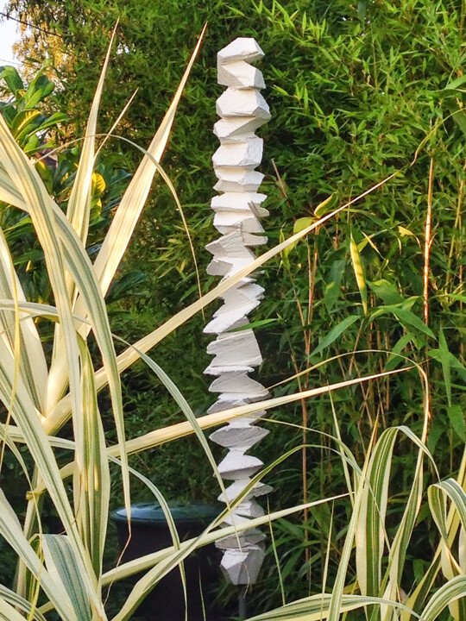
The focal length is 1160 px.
Input: does the camera sit more than 1.3 m from the surface at [154, 222]
Output: Yes.
Input: Depth of the garden sculpture on stem @ [239, 297] from the viewer?
Output: It's about 2.43 m away.
Input: how far away is the garden sculpture on stem @ [239, 297] from the sculpture top block @ [240, 51]
Output: My estimate is 0.51 m.
